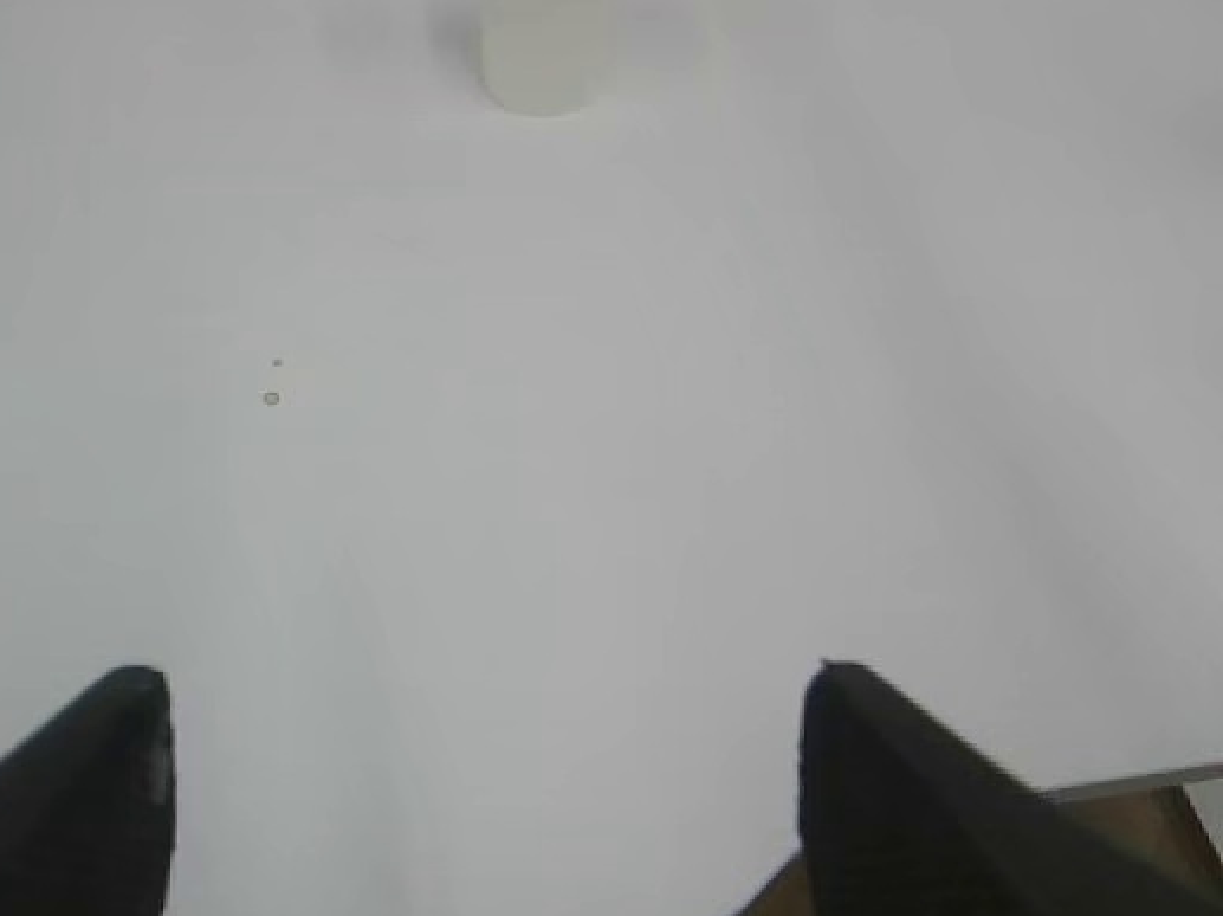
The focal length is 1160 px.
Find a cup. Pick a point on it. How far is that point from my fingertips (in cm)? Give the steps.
Where the fingertips would meet: pixel (488, 750), depth ≈ 12.0 cm
Cup: pixel (547, 13), depth ≈ 49.6 cm
Ahead = object depth - fingertip depth = 49.6 - 12.0 = 37.6 cm
Right of the fingertips ≈ 3.2 cm
Down from the fingertips ≈ -21.5 cm
Total distance = √(ahead² + right² + down²) = √(37.6² + 3.2² + (-21.5)²) = 43.4 cm
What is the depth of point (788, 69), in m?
0.573
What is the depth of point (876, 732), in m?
0.100
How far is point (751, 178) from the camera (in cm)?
52.4
